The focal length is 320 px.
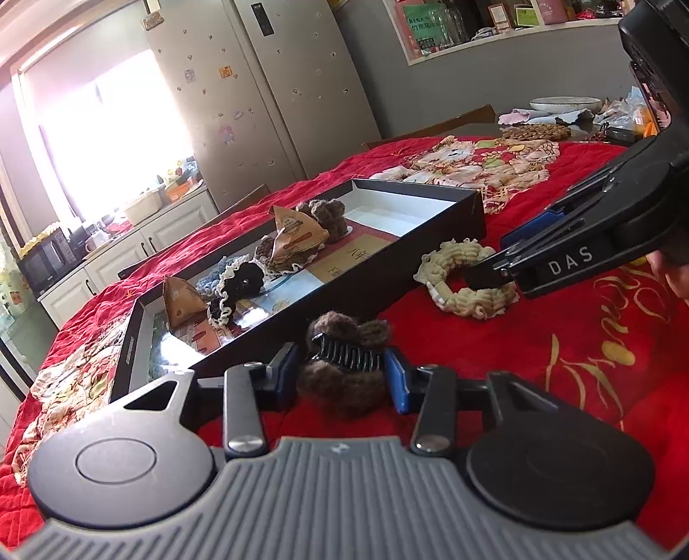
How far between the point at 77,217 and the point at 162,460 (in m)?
2.398

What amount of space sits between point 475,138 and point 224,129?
115.5 cm

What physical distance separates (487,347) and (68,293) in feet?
7.121

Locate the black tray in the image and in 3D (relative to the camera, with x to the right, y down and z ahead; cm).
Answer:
(470, 216), at (10.2, -4.6, 23.7)

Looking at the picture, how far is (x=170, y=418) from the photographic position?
0.211 ft

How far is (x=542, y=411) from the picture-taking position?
7.0 cm

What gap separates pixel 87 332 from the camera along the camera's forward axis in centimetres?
41.8

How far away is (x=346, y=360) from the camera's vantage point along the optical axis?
0.492 ft

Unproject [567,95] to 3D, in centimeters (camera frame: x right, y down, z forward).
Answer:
(67.0, -52.9, 66.3)

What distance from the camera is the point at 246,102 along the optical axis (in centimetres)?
127.7

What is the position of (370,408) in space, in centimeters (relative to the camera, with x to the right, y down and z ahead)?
(1.4, 6.7, 15.0)

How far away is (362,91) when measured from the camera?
147.7 cm

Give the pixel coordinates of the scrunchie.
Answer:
(465, 280)

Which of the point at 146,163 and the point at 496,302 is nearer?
the point at 496,302

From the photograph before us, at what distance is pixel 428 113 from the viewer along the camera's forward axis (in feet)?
4.207

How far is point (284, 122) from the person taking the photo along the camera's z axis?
54.28 inches

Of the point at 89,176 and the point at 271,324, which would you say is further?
the point at 89,176

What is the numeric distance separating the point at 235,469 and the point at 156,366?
0.249 meters

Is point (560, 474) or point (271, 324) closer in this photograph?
point (560, 474)
